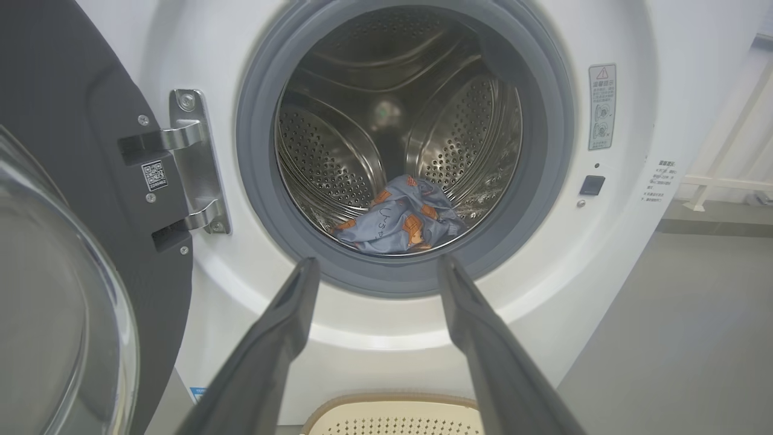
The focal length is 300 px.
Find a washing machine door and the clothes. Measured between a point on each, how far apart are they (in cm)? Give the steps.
Washing machine door: at (72, 91), depth ≈ 16.6 cm
Clothes: at (401, 214), depth ≈ 43.6 cm
Gap across the image ≈ 22.3 cm
Depth gap = 43.6 - 16.6 = 27.0 cm
Distance = sqrt(gap across the image^2 + depth gap^2) = sqrt(22.3^2 + 27.0^2) = 35.0 cm
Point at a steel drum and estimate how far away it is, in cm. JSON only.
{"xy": [339, 157], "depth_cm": 66.6}
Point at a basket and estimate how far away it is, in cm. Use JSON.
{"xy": [392, 417], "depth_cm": 41.6}
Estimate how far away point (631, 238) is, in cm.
33.0
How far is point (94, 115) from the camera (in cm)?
17.7
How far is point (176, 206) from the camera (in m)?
0.24
